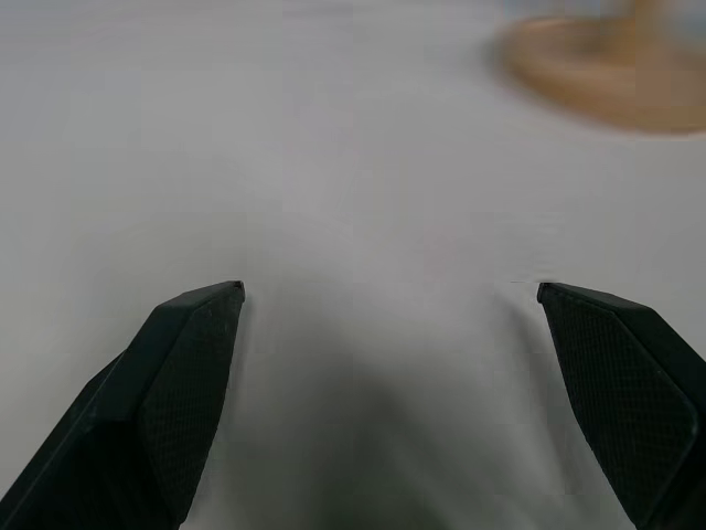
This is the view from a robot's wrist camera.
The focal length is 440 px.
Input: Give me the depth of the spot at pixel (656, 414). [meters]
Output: 0.063 meters
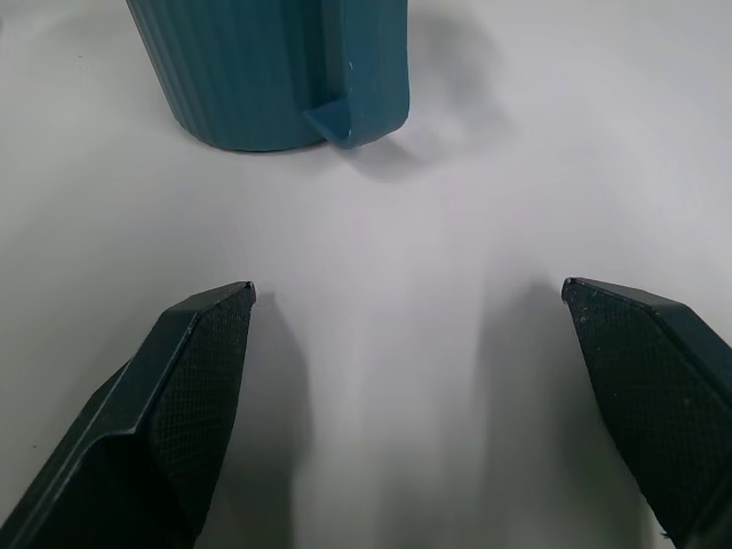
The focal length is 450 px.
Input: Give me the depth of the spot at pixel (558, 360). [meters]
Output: 0.098 meters
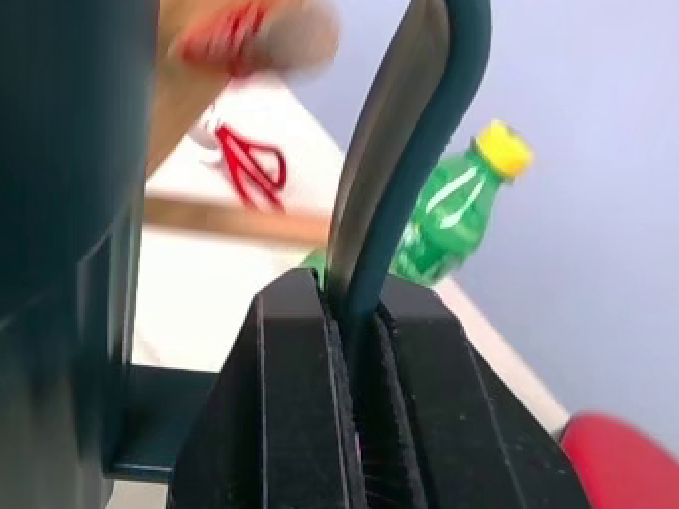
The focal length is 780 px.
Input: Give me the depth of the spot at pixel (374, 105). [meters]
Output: 0.081 meters
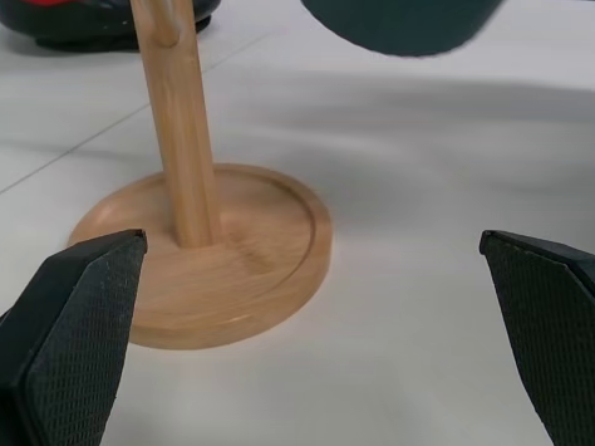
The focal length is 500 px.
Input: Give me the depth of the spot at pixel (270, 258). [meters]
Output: 0.221 meters
